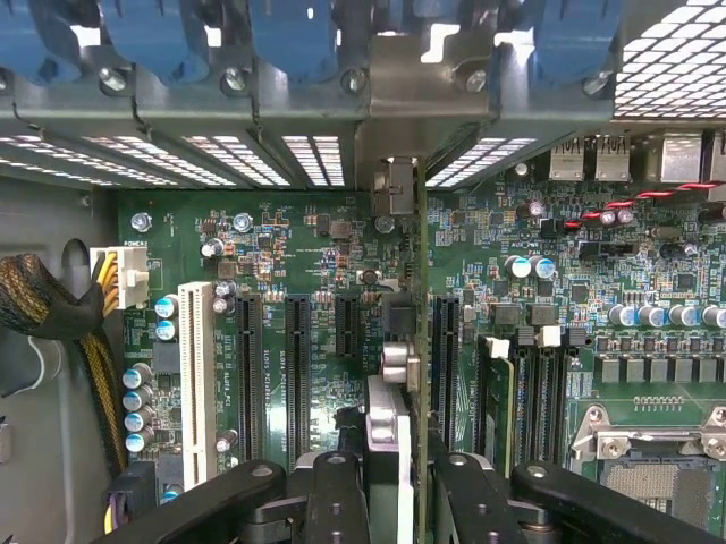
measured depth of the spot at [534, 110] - 0.077 m
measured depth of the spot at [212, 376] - 0.186 m
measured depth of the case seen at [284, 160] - 0.117 m
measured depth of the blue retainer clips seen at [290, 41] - 0.064 m
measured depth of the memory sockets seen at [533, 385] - 0.189 m
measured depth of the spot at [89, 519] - 0.175 m
